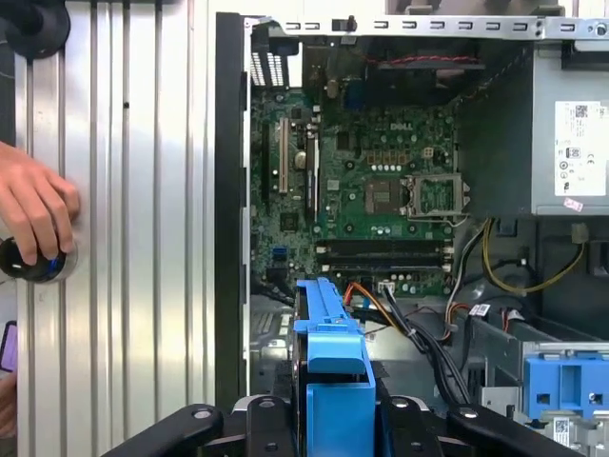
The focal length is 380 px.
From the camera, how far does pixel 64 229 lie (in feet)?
1.439

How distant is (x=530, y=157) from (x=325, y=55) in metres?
0.198

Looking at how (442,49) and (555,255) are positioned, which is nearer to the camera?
(442,49)

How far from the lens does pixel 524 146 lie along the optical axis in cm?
32.0

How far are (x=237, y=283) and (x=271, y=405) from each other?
0.185 m

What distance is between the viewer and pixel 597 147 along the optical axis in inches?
12.14

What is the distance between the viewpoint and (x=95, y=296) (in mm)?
471

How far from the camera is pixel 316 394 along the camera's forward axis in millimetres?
118

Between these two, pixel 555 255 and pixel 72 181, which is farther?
pixel 72 181

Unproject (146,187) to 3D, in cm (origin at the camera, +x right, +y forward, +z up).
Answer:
(-19.5, 46.7, 5.8)

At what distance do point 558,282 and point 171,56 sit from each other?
52.9cm

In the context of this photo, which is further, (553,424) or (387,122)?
(387,122)

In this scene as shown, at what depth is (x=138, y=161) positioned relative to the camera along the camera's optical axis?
0.467m

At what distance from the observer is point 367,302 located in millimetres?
413

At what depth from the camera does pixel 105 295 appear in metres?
0.468

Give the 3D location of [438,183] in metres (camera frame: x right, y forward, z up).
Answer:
(0.162, 0.450, 0.061)

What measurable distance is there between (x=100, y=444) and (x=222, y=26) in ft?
1.644

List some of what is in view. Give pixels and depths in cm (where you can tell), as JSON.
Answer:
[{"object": "cables", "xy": [428, 351]}, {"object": "black knob", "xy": [29, 270], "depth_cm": 42.5}]
